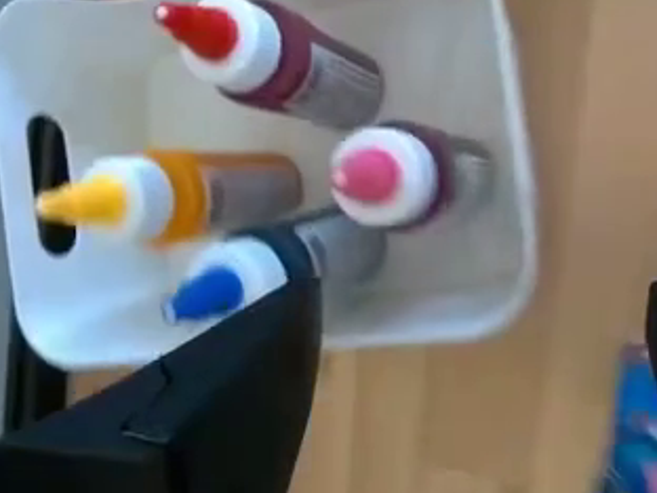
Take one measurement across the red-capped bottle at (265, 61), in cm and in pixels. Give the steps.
Real size ≈ 3.3 cm
Edge pixels: (244, 105), (291, 10)
Size in the image = √((291 − 244)² + (105 − 10)²) = 106 px
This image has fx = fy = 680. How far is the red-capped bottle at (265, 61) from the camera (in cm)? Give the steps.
Depth = focal length × real size ÷ size in the image = 680 × 3.3 ÷ 106 = 21.2 cm
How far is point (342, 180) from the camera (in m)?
0.180
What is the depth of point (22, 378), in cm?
33.7
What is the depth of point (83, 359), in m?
0.243
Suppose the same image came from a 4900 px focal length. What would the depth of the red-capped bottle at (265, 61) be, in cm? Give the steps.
Depth = focal length × real size ÷ size in the image = 4900 × 3.3 ÷ 106 = 152.5 cm
